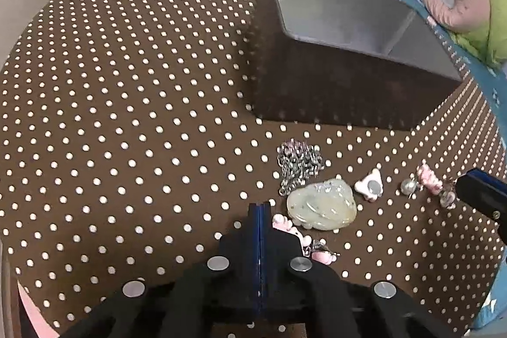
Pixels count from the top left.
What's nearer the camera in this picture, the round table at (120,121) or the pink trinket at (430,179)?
The round table is in front.
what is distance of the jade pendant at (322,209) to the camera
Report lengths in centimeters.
About 14.6 cm from the camera.
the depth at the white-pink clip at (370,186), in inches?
It's about 6.5 in away.
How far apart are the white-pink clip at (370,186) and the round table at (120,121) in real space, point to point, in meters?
About 0.164 m, straight-line.
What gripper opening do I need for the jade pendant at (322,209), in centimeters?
That'd be about 2.9 cm.
